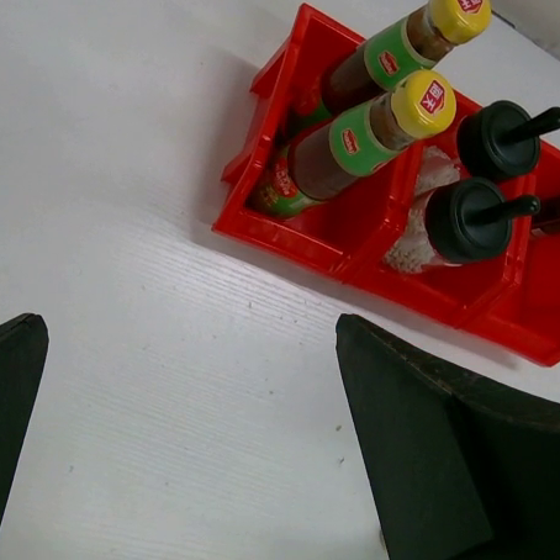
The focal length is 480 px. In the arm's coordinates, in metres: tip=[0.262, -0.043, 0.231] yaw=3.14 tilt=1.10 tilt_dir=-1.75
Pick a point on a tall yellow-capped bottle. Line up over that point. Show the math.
Tall yellow-capped bottle: pixel (457, 14)
Where the gripper would land: (105, 344)
Error right in the picture ≈ 0.159 m
Error up in the picture ≈ 0.170 m
Picture right, in the arm's axes = (cos(yaw), sin(yaw)) = (cos(3.14), sin(3.14)) = (-1.000, 0.002)
Picture up, in the arm's axes = (-sin(yaw), cos(yaw)) = (-0.002, -1.000)
Move = error right × picture right + error up × picture up = 0.159 × (-1.000, 0.002) + 0.170 × (-0.002, -1.000) = (-0.159, -0.170) m
Goal = tip + move = (0.262, -0.043) + (-0.159, -0.170) = (0.103, -0.213) m
Distance to move = √((-0.159)² + (-0.170)²) = 0.233 m
Lined up to begin with (within 0.02 m)? 0.233 ≥ 0.02, so no
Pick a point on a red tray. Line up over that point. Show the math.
Red tray: pixel (495, 300)
Where the gripper would land: (105, 344)
Error right in the picture ≈ 0.311 m
Error up in the picture ≈ 0.034 m
Picture right, in the arm's axes = (cos(yaw), sin(yaw)) = (cos(3.14), sin(3.14)) = (-1.000, 0.002)
Picture up, in the arm's axes = (-sin(yaw), cos(yaw)) = (-0.002, -1.000)
Move = error right × picture right + error up × picture up = 0.311 × (-1.000, 0.002) + 0.034 × (-0.002, -1.000) = (-0.311, -0.033) m
Goal = tip + move = (0.262, -0.043) + (-0.311, -0.033) = (-0.049, -0.076) m
Distance to move = √((-0.311)² + (-0.033)²) = 0.313 m
Lined up to begin with (within 0.02 m)? 0.313 ≥ 0.02, so no
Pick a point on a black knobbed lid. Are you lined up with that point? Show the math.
Black knobbed lid: pixel (470, 217)
Where the gripper would land: (105, 344)
Error right in the picture ≈ 0.244 m
Error up in the picture ≈ 0.087 m
Picture right, in the arm's axes = (cos(yaw), sin(yaw)) = (cos(3.14), sin(3.14)) = (-1.000, 0.002)
Picture up, in the arm's axes = (-sin(yaw), cos(yaw)) = (-0.002, -1.000)
Move = error right × picture right + error up × picture up = 0.244 × (-1.000, 0.002) + 0.087 × (-0.002, -1.000) = (-0.244, -0.087) m
Goal = tip + move = (0.262, -0.043) + (-0.244, -0.087) = (0.018, -0.130) m
Distance to move = √((-0.244)² + (-0.087)²) = 0.259 m
Lined up (within 0.02 m)? 0.259 ≥ 0.02, so no
